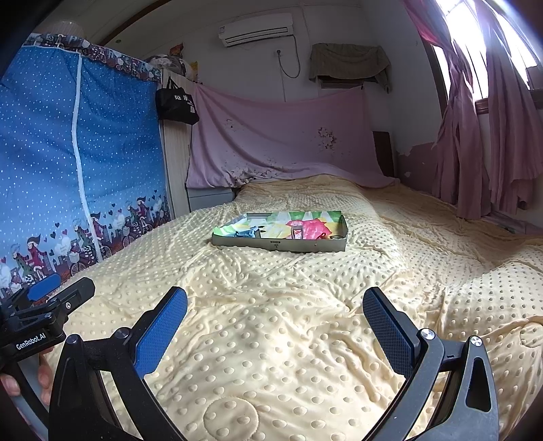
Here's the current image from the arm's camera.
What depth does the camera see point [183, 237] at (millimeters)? 608
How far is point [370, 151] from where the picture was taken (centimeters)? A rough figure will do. 171
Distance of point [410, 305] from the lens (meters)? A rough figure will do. 0.26
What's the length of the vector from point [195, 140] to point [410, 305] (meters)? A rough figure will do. 1.99
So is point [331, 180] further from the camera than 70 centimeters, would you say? Yes.
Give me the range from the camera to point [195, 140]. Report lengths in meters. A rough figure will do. 1.74
